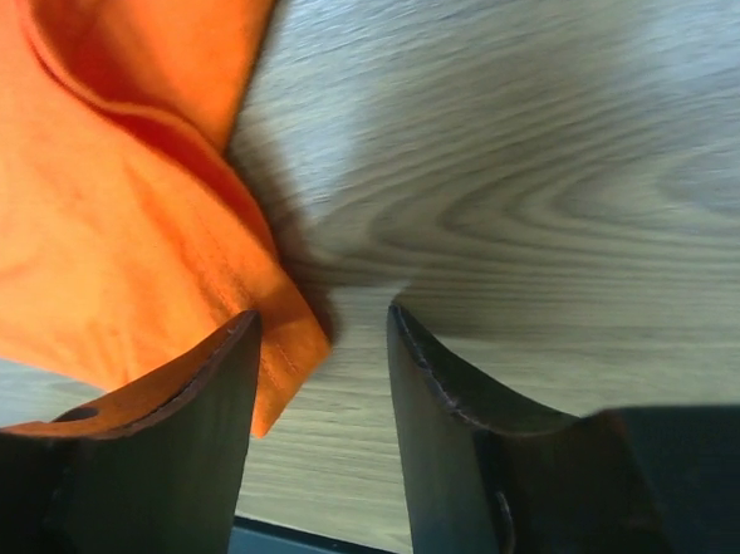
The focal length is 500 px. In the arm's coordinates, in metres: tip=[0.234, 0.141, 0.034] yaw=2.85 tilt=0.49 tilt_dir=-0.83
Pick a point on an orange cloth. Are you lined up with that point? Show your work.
Orange cloth: pixel (102, 239)
Going straight down, the gripper lands at: (339, 296)
Error right in the image ≈ -0.083 m
Error up in the image ≈ 0.009 m
Image right, in the arm's axes = (cos(yaw), sin(yaw)) = (cos(2.85), sin(2.85)) = (-0.958, 0.287)
Image up, in the arm's axes = (-sin(yaw), cos(yaw)) = (-0.287, -0.958)
Move = error right · image right + error up · image up = -0.083 · (-0.958, 0.287) + 0.009 · (-0.287, -0.958) = (0.077, -0.032) m
Target = tip + move = (0.234, 0.141) + (0.077, -0.032) = (0.311, 0.109) m
Distance to move = √(0.077² + (-0.032)²) = 0.083 m
Lined up (within 0.02 m)? 0.083 ≥ 0.02, so no
